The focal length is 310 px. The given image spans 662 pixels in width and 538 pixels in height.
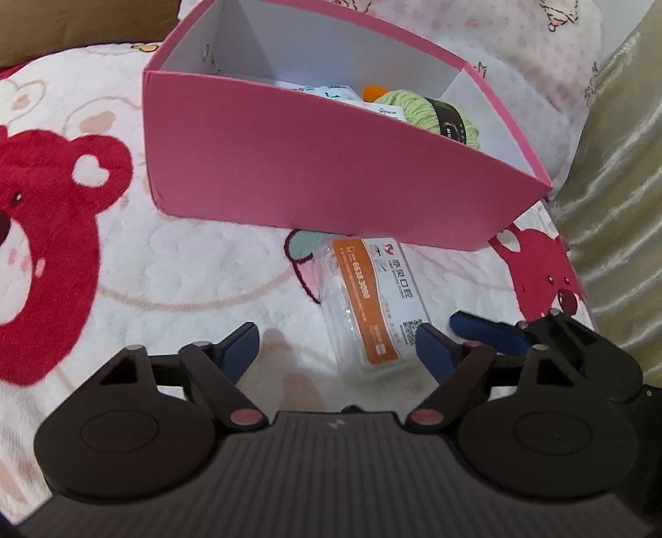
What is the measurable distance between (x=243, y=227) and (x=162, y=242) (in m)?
0.058

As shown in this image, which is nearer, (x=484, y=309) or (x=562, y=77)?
(x=484, y=309)

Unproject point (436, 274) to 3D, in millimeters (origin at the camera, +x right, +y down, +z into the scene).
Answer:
(86, 16, 251)

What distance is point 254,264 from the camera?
19.8 centimetres

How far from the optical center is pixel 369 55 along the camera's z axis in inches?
11.40

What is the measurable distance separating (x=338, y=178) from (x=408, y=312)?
0.091m

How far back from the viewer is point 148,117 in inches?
4.72

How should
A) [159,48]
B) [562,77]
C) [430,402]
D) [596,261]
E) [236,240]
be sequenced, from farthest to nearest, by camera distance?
[596,261], [562,77], [236,240], [159,48], [430,402]

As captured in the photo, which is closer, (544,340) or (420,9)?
(544,340)

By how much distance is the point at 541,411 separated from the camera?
0.173 ft

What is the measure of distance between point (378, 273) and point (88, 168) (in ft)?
0.769

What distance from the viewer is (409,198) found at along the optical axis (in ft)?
0.661

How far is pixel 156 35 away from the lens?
269 millimetres

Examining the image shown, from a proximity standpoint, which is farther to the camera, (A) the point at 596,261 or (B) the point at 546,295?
(A) the point at 596,261

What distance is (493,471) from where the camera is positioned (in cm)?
4.1

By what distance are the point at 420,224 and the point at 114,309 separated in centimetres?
22.2

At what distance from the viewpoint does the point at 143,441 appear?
4.6cm

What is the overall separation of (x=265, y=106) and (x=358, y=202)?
9.4 cm

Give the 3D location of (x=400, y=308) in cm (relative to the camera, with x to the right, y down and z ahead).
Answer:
(4.0, 3.3, 18.3)

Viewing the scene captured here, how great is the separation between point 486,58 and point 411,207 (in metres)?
0.289

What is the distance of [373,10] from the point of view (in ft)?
0.931

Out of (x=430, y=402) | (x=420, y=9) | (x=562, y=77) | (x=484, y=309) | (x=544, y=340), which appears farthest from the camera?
(x=562, y=77)

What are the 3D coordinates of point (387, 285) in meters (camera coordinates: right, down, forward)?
(0.033, 0.019, 0.189)
